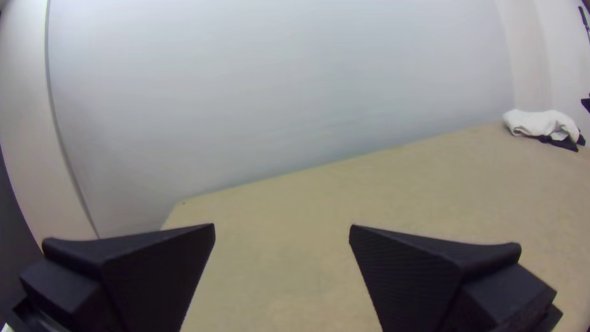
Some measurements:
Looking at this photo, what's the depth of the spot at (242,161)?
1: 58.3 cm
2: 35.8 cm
1
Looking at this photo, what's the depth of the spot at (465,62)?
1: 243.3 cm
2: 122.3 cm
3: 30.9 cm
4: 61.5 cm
4
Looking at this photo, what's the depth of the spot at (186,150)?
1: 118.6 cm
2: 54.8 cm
2
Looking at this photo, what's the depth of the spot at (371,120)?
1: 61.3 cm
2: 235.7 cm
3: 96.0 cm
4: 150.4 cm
1
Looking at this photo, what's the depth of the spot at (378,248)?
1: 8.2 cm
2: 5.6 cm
1
